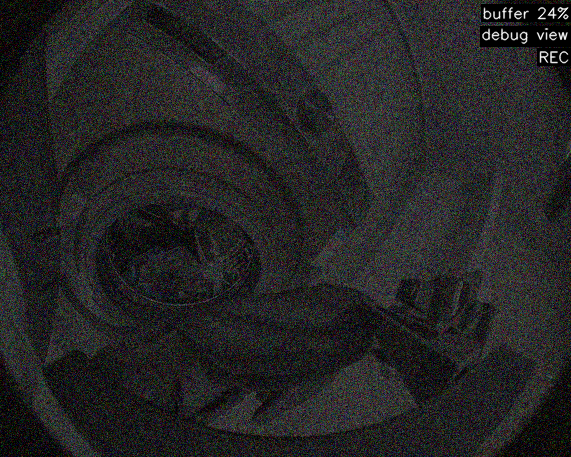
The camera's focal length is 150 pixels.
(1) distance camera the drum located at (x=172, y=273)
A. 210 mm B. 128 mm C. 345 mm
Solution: C. 345 mm
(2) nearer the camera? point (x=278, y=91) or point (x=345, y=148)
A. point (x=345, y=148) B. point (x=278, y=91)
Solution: B. point (x=278, y=91)
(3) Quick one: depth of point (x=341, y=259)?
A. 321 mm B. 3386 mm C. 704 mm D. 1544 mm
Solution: D. 1544 mm
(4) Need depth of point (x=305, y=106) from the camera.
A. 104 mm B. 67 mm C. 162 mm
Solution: C. 162 mm
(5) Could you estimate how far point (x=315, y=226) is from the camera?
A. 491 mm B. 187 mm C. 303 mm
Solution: C. 303 mm
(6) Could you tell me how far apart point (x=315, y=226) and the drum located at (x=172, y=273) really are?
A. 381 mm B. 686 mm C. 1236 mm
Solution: A. 381 mm
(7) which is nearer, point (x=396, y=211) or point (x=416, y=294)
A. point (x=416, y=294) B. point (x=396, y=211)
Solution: A. point (x=416, y=294)
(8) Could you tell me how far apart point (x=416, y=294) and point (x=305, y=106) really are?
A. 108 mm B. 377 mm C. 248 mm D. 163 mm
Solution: C. 248 mm
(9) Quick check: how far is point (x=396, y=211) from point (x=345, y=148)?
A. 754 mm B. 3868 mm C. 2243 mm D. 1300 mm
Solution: C. 2243 mm
